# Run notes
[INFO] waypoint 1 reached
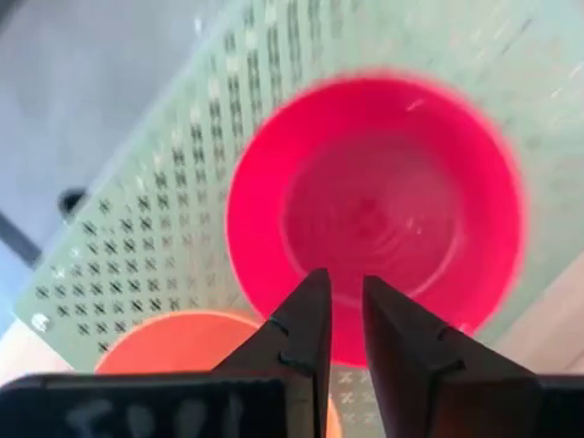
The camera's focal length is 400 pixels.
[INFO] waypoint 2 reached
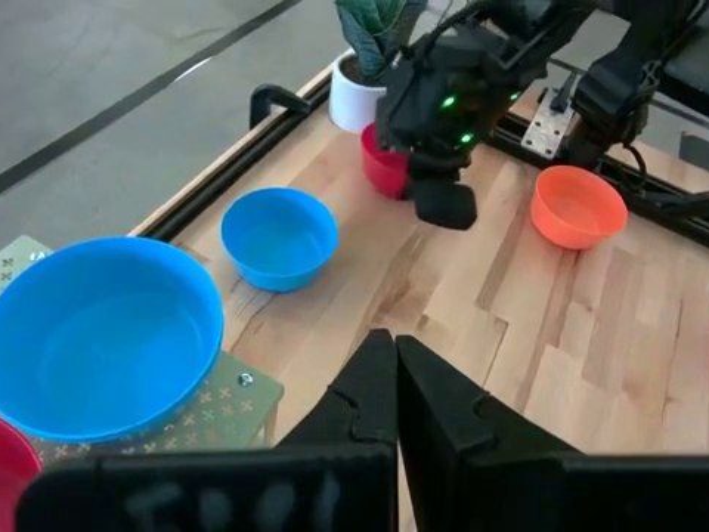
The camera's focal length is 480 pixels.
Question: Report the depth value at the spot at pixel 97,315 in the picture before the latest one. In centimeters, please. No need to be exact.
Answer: about 23 centimeters

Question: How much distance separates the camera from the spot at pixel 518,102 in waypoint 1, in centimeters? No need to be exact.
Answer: about 31 centimeters

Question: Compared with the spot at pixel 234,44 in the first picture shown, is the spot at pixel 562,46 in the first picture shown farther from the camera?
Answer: yes

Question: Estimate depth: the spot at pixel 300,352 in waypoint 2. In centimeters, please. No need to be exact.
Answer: about 47 centimeters

